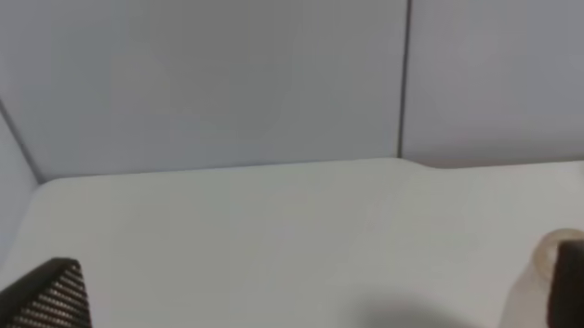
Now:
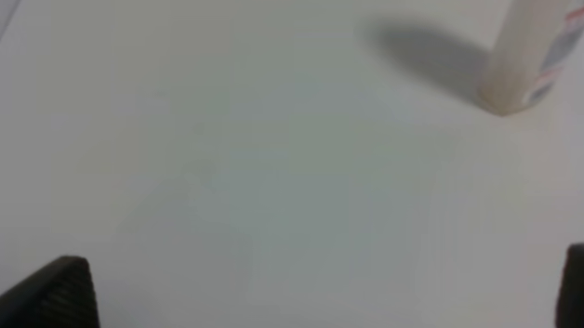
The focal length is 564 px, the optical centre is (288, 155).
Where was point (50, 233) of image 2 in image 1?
out of view
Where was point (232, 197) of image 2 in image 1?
out of view
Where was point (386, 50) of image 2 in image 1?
out of view
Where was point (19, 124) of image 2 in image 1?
out of view
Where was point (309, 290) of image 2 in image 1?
out of view
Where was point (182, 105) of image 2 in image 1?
out of view
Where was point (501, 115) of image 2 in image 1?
out of view
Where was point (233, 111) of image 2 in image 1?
out of view
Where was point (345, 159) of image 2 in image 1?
out of view
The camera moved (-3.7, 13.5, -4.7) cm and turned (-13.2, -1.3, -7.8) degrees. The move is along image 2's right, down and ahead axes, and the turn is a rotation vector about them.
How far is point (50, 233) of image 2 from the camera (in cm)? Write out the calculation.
In image 1: out of view, so can't triangulate
Estimated depth ≈ 38.5 cm
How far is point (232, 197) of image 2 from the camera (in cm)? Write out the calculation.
In image 1: out of view, so can't triangulate
Estimated depth ≈ 40.7 cm
